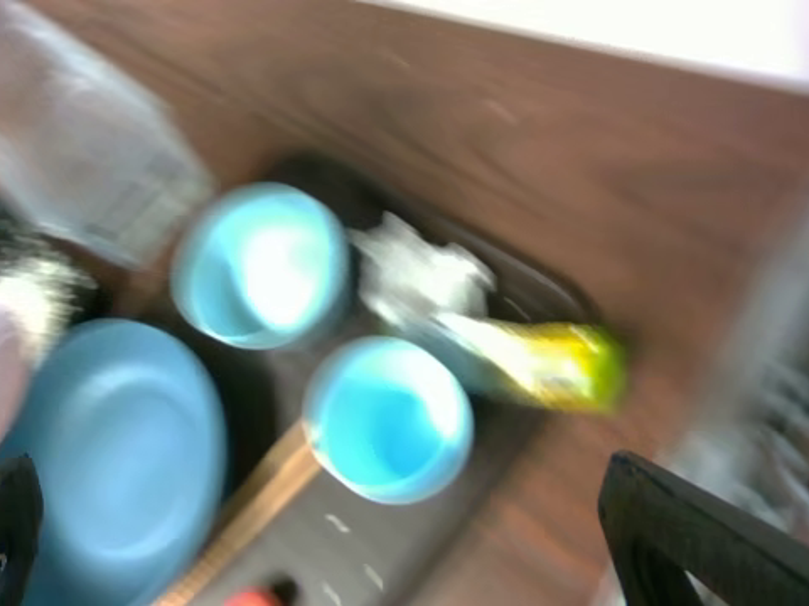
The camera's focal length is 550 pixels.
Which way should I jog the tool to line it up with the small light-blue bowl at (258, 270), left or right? My answer: left.
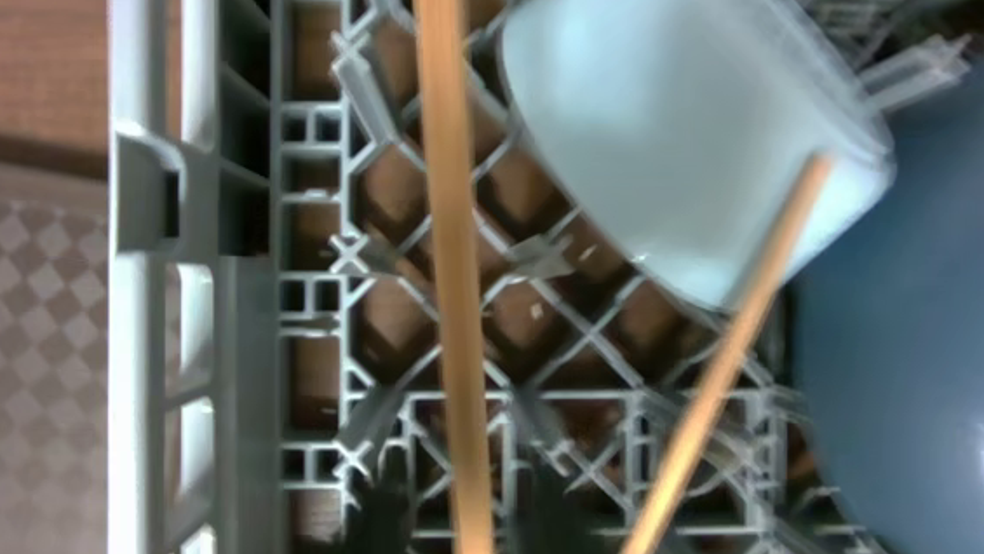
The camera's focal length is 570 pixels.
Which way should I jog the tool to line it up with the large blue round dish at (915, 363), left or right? My answer: right.
